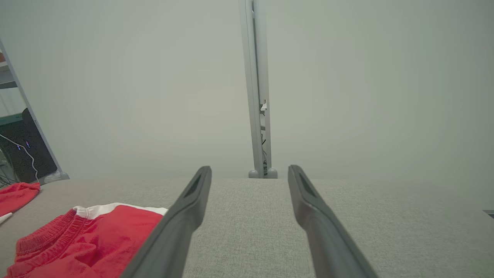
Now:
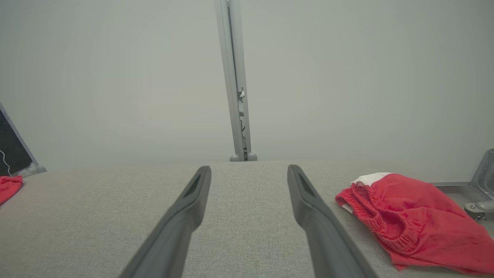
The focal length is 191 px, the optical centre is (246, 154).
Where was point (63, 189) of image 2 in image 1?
[76, 199]
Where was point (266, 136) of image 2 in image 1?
[288, 150]
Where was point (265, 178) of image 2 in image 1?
[291, 199]
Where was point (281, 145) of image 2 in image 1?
[304, 161]
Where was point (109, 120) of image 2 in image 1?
[130, 130]
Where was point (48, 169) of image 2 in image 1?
[71, 176]
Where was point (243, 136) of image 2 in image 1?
[263, 151]
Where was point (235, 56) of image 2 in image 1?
[258, 67]
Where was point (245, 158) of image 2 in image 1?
[265, 173]
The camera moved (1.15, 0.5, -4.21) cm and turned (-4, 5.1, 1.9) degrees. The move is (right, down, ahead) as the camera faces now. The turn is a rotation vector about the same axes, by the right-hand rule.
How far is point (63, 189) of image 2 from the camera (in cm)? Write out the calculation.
Same point in image 1: (76, 199)
Lens distortion: too large to triangulate
Estimated depth ≈ 42.5 cm
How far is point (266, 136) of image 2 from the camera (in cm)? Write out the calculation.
Same point in image 1: (288, 150)
Lens distortion: small
With the camera's turn undone = (288, 150) rotated by (4, -5.1, -1.9) degrees = (270, 136)
Parallax in x = 270 − 266 = 4 px, too small to triangulate
Estimated depth ≈ 75.2 cm
